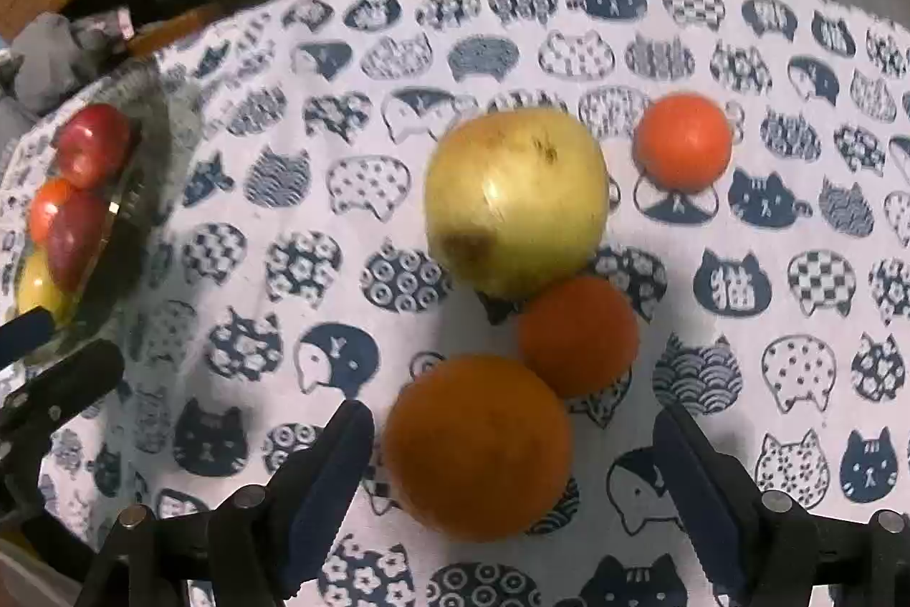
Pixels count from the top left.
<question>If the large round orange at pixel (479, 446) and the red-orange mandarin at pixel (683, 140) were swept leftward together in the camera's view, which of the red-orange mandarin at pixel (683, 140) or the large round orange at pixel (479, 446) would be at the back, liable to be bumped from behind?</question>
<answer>The red-orange mandarin.</answer>
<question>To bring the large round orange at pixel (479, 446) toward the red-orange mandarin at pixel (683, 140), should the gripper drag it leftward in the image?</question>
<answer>No.</answer>
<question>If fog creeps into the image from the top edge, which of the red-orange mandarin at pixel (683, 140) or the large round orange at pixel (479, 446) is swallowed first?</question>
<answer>The red-orange mandarin.</answer>
